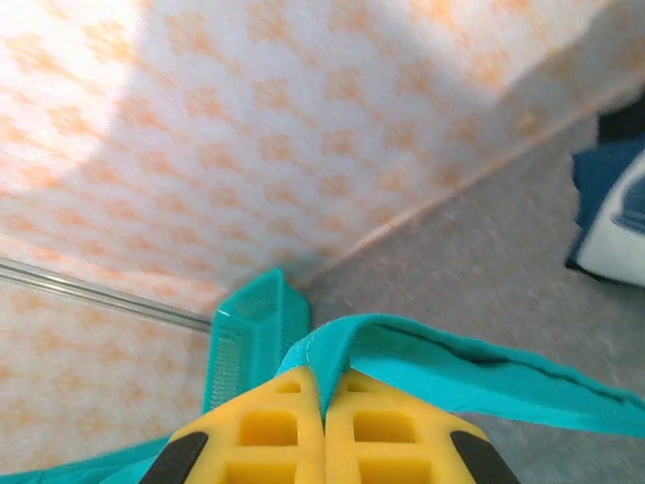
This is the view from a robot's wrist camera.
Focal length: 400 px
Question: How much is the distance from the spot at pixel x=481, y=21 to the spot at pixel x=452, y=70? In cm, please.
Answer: It comes to 6.4 cm.

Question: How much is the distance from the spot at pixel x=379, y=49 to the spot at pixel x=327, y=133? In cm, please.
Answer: It comes to 14.0 cm.

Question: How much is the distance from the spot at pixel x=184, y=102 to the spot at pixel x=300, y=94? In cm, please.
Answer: It comes to 15.5 cm.

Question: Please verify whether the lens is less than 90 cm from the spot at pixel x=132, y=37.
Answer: yes

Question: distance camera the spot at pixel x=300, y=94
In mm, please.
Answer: It's 526 mm away.

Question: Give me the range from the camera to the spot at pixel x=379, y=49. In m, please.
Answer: Depth: 0.482 m.

